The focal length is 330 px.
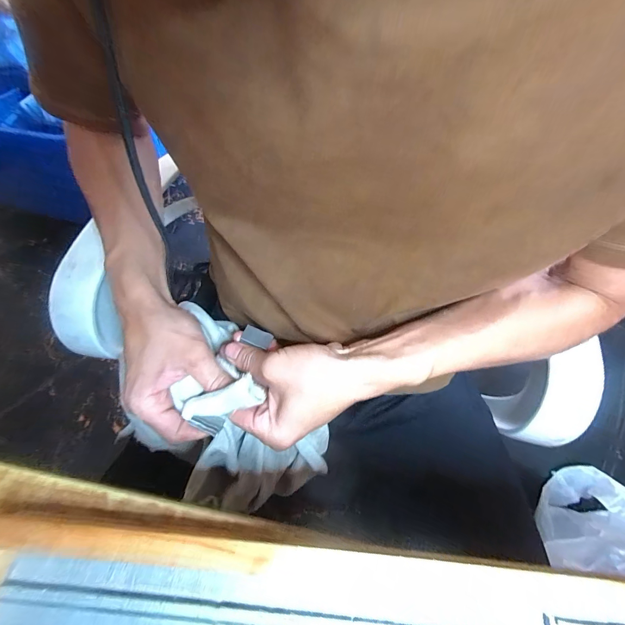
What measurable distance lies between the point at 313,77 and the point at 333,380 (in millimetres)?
193

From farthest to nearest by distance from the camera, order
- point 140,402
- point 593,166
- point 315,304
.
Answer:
point 315,304 → point 140,402 → point 593,166

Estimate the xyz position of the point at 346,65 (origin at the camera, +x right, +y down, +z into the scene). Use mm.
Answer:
(16, -114, 152)

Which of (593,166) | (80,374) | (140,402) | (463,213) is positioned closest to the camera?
(593,166)

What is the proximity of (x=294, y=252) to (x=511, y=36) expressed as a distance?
0.640 ft

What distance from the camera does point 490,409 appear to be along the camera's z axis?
1.412 feet

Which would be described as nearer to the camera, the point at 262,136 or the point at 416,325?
the point at 262,136

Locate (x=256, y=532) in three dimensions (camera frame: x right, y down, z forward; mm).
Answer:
(-29, 114, 171)

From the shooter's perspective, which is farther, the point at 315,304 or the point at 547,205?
the point at 315,304

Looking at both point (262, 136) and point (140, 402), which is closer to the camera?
point (262, 136)

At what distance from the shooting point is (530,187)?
7.43 inches

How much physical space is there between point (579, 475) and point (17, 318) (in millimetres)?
1498

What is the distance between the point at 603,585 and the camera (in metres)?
0.15

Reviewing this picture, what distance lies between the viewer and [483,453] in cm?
40.9

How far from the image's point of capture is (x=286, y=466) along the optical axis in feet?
1.20

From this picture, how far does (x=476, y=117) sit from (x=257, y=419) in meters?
0.25

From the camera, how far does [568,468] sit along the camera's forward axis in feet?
1.63

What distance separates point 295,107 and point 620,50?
0.14m

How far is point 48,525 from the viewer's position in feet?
0.50

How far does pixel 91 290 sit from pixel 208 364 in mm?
202

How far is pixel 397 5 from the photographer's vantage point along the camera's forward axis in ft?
0.44

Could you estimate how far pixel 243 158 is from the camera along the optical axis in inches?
8.43

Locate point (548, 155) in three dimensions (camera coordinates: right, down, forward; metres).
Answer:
(0.123, -0.082, 0.172)
